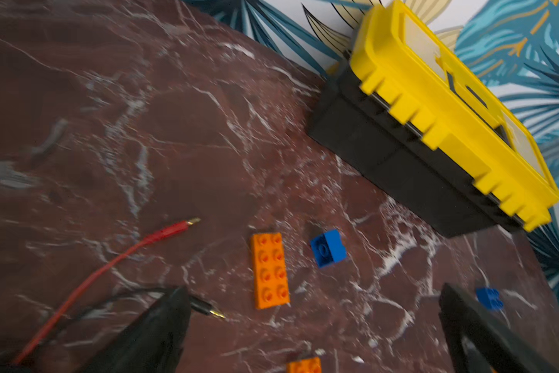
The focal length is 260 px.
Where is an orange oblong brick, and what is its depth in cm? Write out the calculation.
Pixel: (266, 244)
Endpoints: (253, 272), (285, 268)
Apparent size = √((285 − 253)² + (272 − 268)²) = 32 px
True size ≈ 3.2 cm
Distance from the camera = focal length × true size / apparent size = 260 × 3.2 / 32 = 26.0 cm
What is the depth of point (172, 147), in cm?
27.3
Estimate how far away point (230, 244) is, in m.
0.259
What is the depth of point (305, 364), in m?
0.236
